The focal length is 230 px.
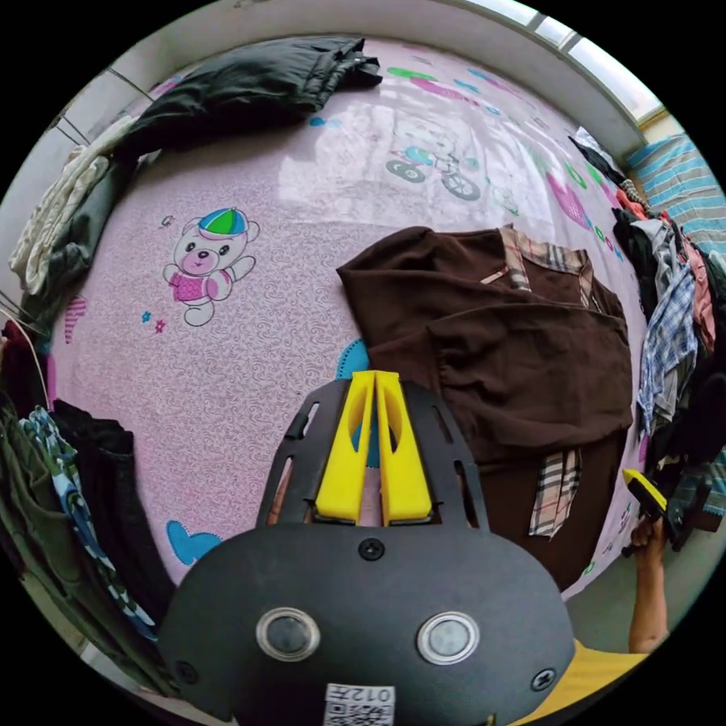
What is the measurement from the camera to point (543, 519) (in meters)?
0.209

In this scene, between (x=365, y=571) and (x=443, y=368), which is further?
(x=443, y=368)

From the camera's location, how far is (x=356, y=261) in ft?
0.690

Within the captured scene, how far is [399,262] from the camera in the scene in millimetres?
214

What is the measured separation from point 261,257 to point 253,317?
67 millimetres

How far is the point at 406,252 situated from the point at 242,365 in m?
0.199

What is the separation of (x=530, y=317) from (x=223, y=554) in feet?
1.048

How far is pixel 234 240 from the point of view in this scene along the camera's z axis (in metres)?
0.211

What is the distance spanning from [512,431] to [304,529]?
10.10 inches

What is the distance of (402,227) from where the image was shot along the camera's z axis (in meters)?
0.232

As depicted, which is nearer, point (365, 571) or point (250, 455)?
point (365, 571)

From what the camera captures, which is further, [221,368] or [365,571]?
[221,368]

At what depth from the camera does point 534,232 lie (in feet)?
0.845

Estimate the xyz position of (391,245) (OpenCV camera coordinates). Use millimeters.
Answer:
(29, -120, 215)

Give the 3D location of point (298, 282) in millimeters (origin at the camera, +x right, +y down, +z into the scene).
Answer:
(-65, -81, 216)

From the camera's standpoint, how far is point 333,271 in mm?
220

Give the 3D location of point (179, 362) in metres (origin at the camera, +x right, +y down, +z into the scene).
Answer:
(-0.198, -0.003, 0.197)

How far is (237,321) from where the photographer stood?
0.206 meters

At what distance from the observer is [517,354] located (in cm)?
22.8

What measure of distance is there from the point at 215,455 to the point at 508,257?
409mm

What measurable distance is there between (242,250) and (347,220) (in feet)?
0.392
